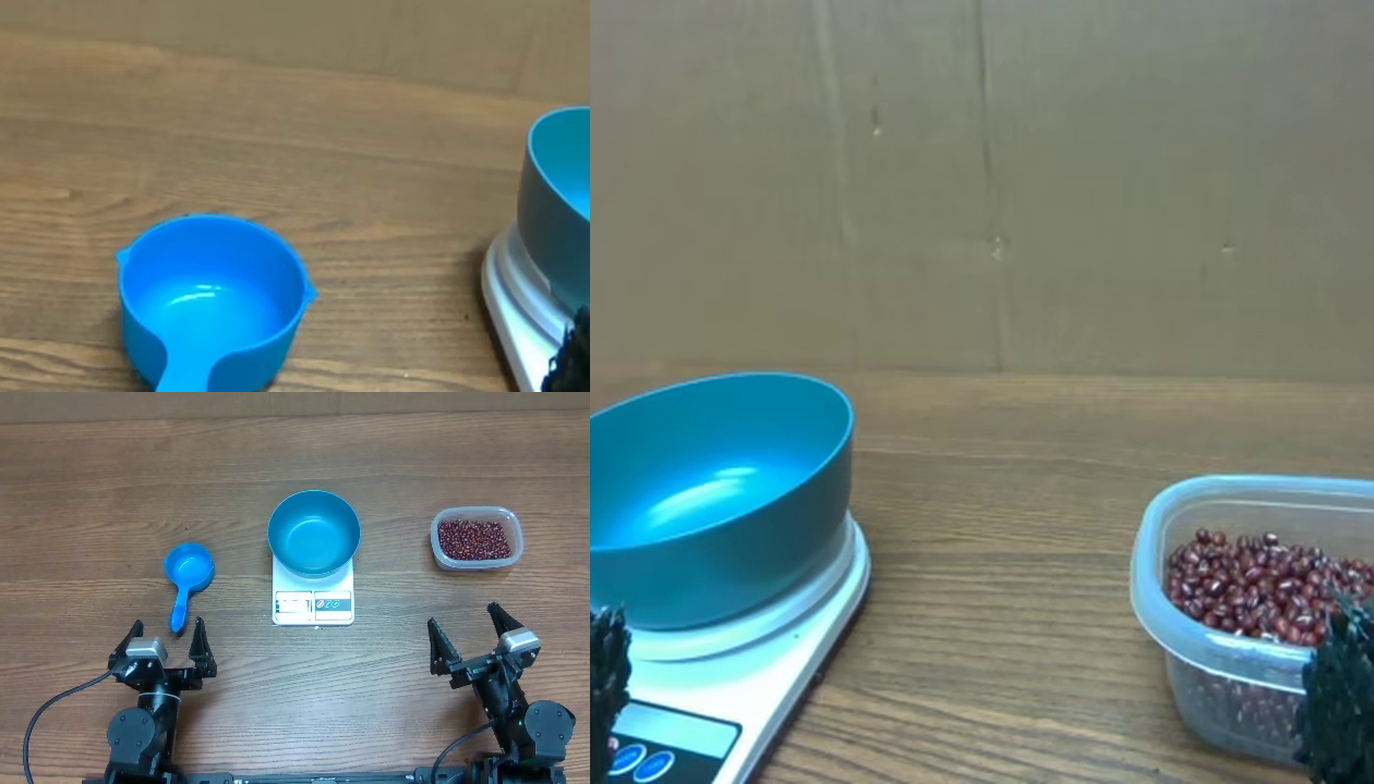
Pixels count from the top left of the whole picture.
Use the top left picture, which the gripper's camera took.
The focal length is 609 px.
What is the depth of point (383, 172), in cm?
46.9
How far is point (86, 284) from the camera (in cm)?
32.5
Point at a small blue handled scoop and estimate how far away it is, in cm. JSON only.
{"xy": [208, 320], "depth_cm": 30.6}
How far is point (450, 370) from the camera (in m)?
0.312
